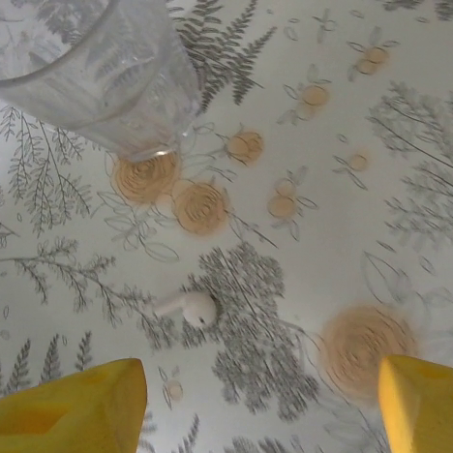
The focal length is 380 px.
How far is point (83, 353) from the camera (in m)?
0.195
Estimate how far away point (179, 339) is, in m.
0.185
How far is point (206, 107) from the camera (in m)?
0.209
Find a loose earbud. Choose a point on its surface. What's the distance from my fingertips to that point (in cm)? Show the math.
Where the fingertips would meet: at (262, 375), depth ≈ 9.3 cm
Loose earbud: at (192, 308), depth ≈ 17.9 cm
Ahead = object depth - fingertip depth = 17.9 - 9.3 = 8.6 cm
Right of the fingertips ≈ -3.2 cm
Down from the fingertips ≈ 0.0 cm
Total distance = √(ahead² + right² + down²) = √(8.6² + (-3.2)² + 0.0²) = 9.2 cm
